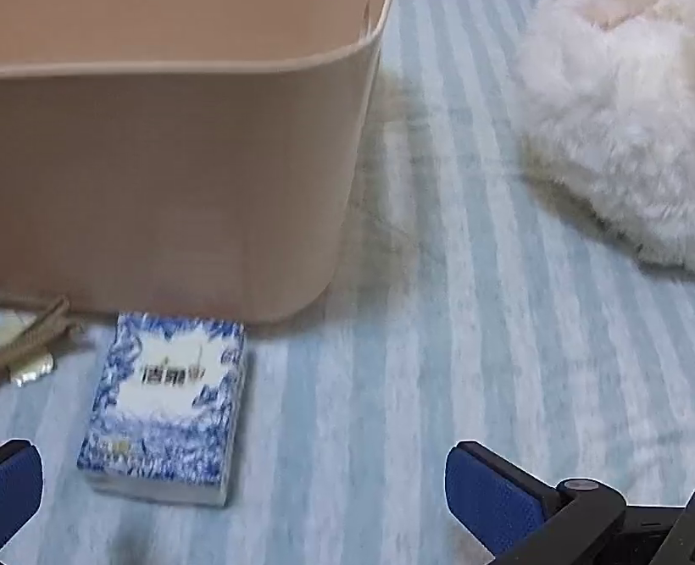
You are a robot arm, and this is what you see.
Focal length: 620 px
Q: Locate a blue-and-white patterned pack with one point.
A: <166, 404>
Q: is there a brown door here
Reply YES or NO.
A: NO.
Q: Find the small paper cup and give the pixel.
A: This photo doesn't show any small paper cup.
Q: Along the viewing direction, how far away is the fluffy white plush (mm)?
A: 251 mm.
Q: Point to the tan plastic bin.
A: <53, 147>
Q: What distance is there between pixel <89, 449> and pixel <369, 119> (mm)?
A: 226 mm.
